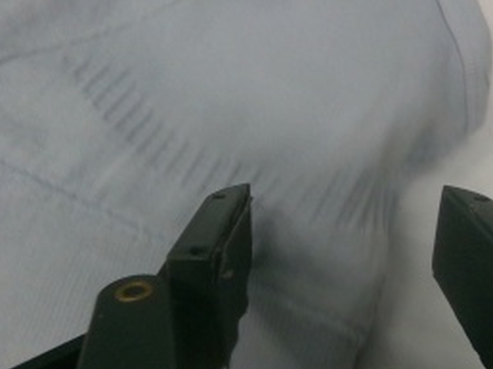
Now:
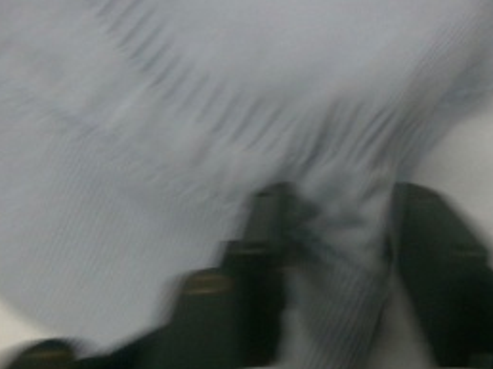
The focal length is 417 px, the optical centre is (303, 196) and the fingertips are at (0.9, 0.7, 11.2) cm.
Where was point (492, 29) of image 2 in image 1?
[438, 105]
